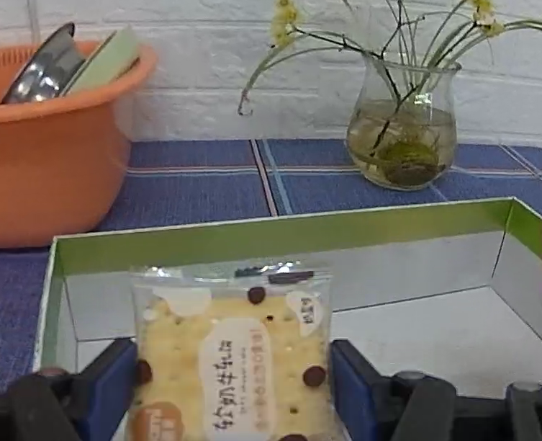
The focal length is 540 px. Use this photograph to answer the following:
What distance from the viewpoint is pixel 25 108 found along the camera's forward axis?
0.288m

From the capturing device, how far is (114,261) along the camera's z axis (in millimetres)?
266

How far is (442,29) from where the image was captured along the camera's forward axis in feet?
1.886

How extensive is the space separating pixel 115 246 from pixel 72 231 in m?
0.134

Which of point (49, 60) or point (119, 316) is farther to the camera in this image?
point (49, 60)

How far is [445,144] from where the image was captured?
492 millimetres

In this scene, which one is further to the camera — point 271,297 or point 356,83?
point 356,83

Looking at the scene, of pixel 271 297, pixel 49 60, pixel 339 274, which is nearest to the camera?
pixel 271 297

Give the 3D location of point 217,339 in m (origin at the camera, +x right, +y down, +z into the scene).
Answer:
(-0.015, 0.034, 0.150)

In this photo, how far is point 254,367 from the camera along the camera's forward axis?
14.5cm

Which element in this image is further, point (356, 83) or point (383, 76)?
point (356, 83)

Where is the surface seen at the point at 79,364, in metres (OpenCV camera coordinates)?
(-0.102, 0.077, 0.267)

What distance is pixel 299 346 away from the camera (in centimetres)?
15.1

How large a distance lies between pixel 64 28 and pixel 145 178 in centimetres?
17.5

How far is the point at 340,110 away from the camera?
60.8 centimetres

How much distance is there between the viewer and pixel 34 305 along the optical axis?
31.5 cm

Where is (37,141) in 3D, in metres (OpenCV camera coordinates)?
(-0.146, -0.050, 0.313)

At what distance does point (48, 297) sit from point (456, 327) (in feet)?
0.770

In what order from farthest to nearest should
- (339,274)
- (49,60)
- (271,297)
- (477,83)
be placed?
(477,83) → (49,60) → (339,274) → (271,297)

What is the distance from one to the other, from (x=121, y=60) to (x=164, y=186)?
148 millimetres

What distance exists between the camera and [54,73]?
1.111ft

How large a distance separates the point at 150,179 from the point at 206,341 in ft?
1.196

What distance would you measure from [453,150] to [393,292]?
9.11 inches
